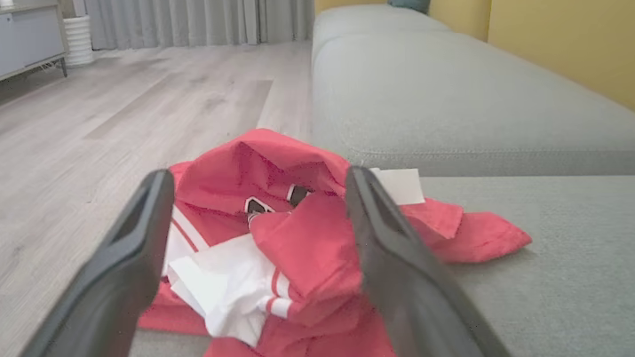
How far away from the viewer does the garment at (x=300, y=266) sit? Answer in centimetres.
24.5 cm.

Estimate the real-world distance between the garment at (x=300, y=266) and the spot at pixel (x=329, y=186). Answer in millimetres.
61 mm.

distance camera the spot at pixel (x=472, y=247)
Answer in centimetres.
36.8 cm.

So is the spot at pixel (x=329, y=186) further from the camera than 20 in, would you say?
No.

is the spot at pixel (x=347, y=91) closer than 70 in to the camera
Yes.

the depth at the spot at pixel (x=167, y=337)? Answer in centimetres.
31.1 cm.

